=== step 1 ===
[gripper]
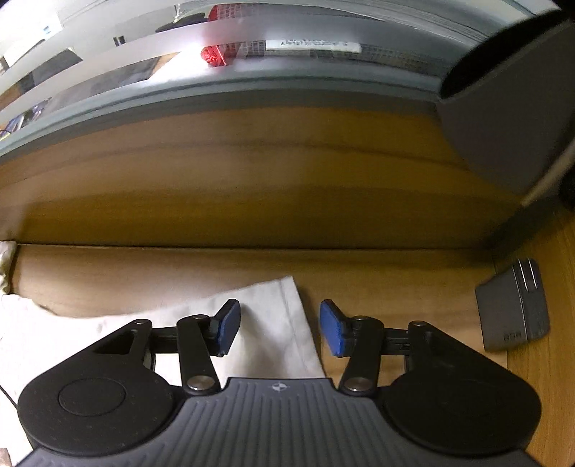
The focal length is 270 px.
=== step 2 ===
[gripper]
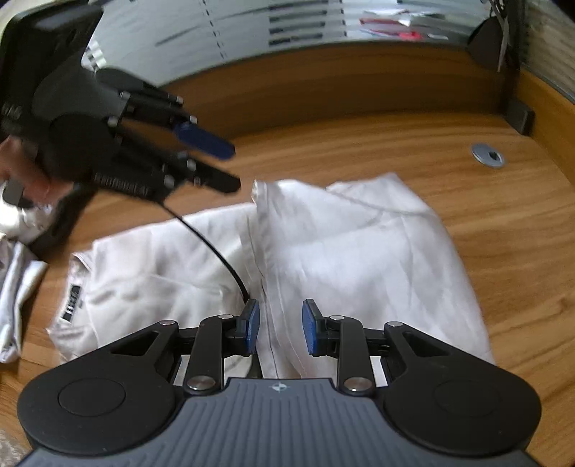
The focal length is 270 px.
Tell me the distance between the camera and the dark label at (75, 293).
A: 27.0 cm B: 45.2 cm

A: 27.0 cm

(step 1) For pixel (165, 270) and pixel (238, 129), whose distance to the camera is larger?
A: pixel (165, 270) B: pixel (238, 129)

A: pixel (165, 270)

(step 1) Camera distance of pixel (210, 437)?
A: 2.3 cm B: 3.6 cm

B: 3.6 cm

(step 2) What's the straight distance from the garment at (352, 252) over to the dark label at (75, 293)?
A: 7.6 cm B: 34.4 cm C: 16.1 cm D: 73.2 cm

B: 34.4 cm

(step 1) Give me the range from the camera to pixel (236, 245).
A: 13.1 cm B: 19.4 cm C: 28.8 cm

B: 19.4 cm

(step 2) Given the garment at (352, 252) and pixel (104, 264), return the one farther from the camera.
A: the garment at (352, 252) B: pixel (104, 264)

B: pixel (104, 264)

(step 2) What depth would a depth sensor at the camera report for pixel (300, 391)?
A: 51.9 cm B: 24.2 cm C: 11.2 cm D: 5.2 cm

D: 5.2 cm

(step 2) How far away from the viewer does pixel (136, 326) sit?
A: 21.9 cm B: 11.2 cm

A: 21.9 cm

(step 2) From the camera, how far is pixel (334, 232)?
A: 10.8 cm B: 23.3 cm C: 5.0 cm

B: 23.3 cm

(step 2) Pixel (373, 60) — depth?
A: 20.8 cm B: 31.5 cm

B: 31.5 cm

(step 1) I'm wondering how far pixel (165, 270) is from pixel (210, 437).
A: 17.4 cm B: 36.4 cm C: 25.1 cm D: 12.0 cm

A: 17.4 cm

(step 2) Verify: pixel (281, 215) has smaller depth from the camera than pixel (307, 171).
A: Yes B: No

A: Yes

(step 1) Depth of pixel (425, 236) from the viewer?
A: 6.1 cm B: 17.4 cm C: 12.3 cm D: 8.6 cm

B: 17.4 cm

